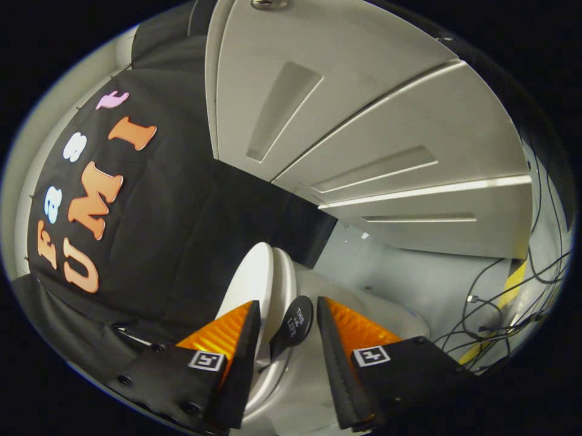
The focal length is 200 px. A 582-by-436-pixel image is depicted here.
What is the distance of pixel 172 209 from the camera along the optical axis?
2.722 ft

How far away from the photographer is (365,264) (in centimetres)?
74.1

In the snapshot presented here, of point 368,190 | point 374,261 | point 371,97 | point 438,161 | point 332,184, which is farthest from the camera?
point 374,261

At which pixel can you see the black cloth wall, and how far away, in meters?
(166,230), 0.823 meters

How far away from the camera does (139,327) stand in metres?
0.81

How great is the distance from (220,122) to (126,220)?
3.027 feet

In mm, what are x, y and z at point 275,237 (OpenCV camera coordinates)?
(-81, 115, 1036)

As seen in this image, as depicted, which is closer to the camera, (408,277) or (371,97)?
(371,97)

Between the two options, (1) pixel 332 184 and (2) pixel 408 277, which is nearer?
(1) pixel 332 184

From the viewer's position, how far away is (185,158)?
2.749 feet

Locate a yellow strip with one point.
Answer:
(515,281)

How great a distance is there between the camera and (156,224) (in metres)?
0.80

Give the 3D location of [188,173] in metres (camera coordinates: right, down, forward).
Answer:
(-0.490, -0.252, 0.849)

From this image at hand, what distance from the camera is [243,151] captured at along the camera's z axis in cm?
27.1

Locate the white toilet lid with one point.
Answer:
(256, 275)

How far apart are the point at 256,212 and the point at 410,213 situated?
813mm

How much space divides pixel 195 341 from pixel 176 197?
3.033ft

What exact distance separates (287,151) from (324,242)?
970 mm

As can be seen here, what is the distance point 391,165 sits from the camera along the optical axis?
163 millimetres

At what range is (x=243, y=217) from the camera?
3.161 feet
